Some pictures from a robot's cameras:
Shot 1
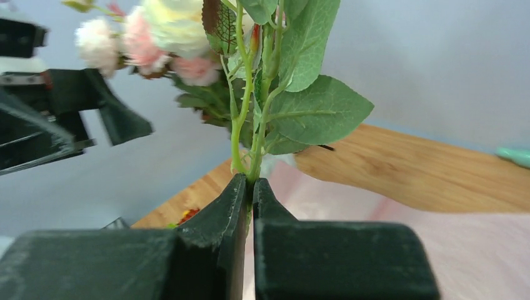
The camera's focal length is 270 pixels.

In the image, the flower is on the left.
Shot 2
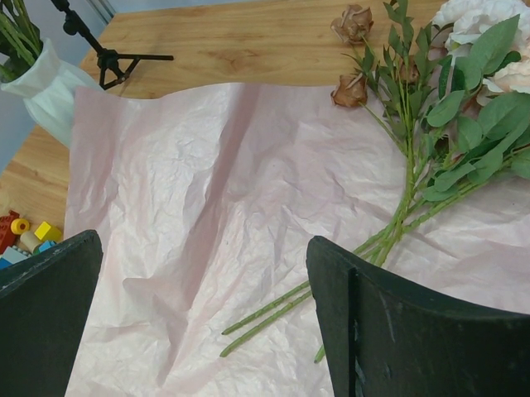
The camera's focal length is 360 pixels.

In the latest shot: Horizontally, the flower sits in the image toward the right.
